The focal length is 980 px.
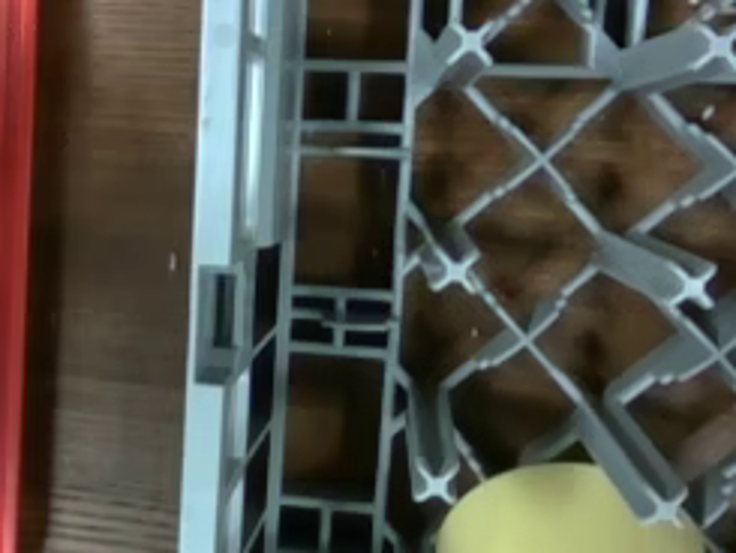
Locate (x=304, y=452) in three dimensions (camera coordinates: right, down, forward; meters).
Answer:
(-0.023, 0.060, 0.334)

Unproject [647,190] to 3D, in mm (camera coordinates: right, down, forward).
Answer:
(83, -26, 322)

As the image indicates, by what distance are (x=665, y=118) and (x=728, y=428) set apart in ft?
0.327

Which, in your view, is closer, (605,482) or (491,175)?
(605,482)

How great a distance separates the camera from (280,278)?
31.6cm

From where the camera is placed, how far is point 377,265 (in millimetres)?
324

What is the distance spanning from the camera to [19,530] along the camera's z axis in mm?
336

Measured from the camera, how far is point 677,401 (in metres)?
0.332

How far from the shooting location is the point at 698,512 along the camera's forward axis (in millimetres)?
316

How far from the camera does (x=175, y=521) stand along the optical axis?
1.119ft

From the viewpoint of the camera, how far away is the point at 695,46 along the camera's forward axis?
237 millimetres

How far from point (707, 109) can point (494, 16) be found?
70mm

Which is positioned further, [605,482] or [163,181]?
[163,181]

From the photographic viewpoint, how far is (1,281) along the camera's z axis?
32.8cm

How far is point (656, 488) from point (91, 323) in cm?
18.7

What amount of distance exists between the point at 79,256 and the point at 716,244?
0.205m

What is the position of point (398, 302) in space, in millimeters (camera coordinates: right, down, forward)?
(8, 8, 317)

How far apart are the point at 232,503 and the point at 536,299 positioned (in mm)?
124

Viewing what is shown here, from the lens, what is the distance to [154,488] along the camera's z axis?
340 millimetres

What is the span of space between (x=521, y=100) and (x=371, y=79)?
1.83 inches
